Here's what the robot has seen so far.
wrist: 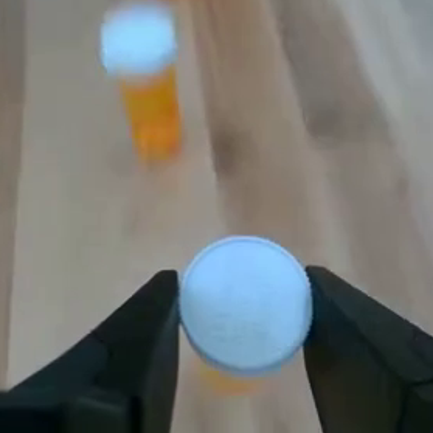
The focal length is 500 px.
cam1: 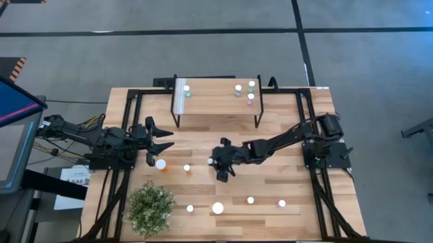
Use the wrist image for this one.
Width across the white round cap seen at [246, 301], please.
2.6 cm.
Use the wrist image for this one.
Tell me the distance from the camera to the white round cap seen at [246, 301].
9.4 cm.
